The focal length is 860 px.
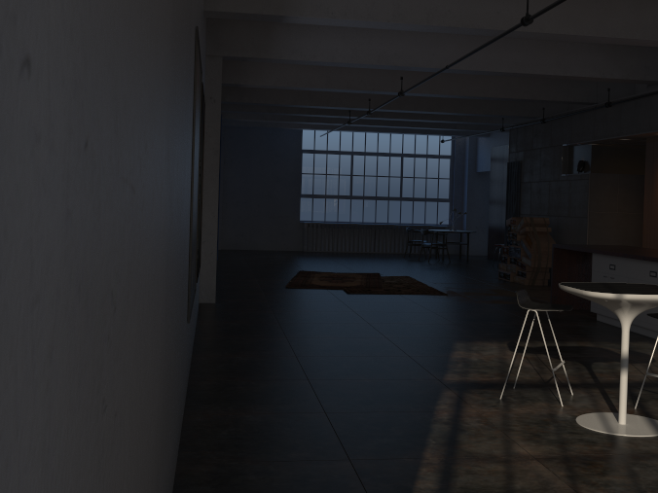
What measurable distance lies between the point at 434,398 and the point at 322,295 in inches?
280

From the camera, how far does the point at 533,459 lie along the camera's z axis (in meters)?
5.07

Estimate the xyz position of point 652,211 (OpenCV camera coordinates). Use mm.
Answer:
(5345, -577, 14037)

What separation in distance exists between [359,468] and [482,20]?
20.3 feet

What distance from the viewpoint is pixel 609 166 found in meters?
15.6

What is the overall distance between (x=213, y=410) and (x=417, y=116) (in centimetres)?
1488

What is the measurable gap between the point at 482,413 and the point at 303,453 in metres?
1.63

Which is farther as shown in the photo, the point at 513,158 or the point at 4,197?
the point at 513,158

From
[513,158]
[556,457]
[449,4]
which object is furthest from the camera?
[513,158]

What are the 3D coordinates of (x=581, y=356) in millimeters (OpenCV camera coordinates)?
(2543, 1106, 8627)

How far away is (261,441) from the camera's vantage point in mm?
5326

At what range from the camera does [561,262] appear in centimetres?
1254

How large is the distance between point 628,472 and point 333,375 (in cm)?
301

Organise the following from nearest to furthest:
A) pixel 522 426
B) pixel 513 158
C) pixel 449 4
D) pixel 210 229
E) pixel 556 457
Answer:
1. pixel 556 457
2. pixel 522 426
3. pixel 449 4
4. pixel 210 229
5. pixel 513 158

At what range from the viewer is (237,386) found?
6868 mm

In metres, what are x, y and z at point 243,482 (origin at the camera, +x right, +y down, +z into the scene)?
(-0.44, 1.23, 4.56)

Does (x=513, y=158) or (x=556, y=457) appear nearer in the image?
(x=556, y=457)

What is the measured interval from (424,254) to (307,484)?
63.1 ft

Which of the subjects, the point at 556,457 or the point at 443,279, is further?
the point at 443,279

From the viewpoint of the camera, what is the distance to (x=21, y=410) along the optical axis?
2.58 ft

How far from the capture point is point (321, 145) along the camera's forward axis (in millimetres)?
25495

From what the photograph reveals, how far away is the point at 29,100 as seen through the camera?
772 mm

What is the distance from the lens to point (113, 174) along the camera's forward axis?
1.43 metres
